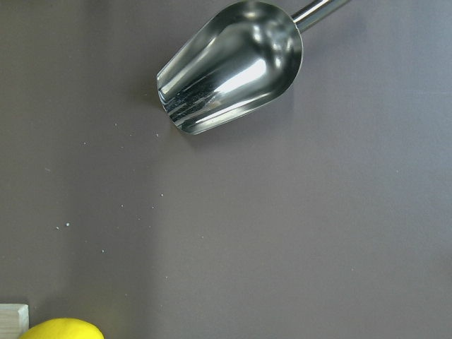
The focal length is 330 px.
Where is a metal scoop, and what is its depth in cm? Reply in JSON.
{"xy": [241, 61], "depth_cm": 31.5}
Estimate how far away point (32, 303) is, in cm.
34.1
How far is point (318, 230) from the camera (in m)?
0.35
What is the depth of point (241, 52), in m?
0.31
